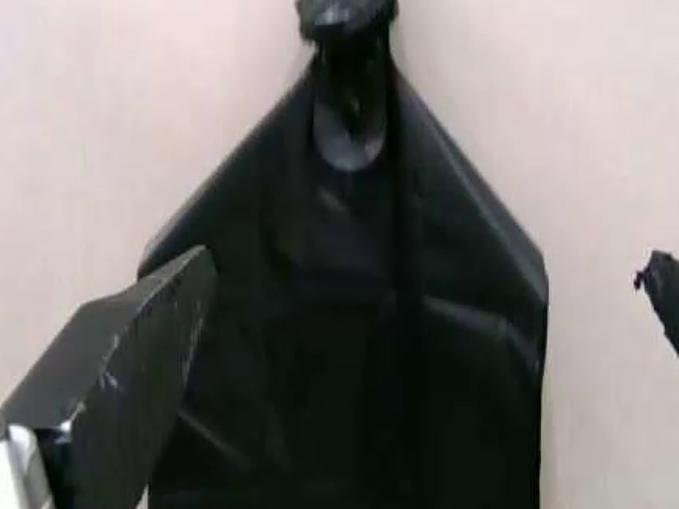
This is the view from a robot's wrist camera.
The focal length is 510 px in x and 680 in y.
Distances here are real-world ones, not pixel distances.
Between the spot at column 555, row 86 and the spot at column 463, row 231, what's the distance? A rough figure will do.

10 centimetres

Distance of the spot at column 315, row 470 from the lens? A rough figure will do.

37 centimetres

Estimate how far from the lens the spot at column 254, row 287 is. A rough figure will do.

37 centimetres

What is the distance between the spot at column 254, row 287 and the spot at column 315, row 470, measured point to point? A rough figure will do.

11 centimetres

